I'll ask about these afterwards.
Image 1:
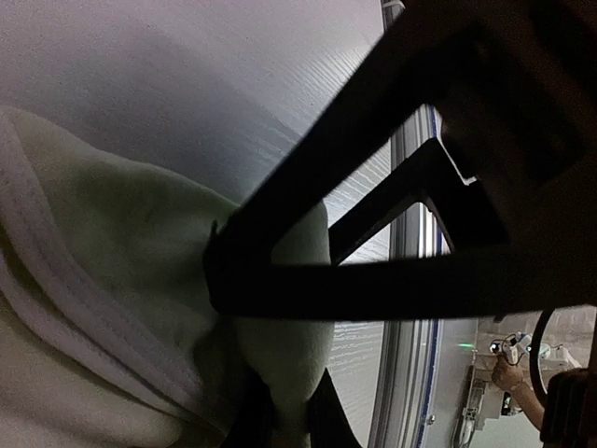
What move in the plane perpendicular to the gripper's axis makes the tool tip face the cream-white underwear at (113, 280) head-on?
left: 0.041 m, up: 0.046 m
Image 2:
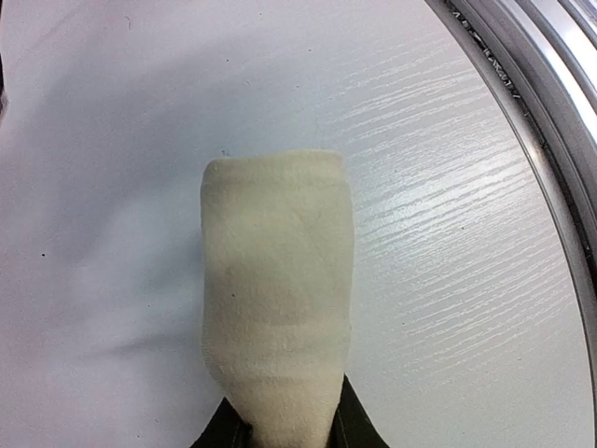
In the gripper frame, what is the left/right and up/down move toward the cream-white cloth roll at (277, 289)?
left: 0.002 m, up: 0.044 m
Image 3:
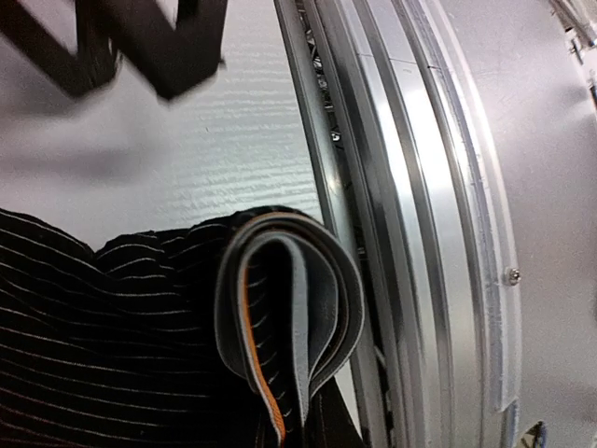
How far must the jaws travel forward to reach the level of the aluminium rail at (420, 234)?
0.051 m
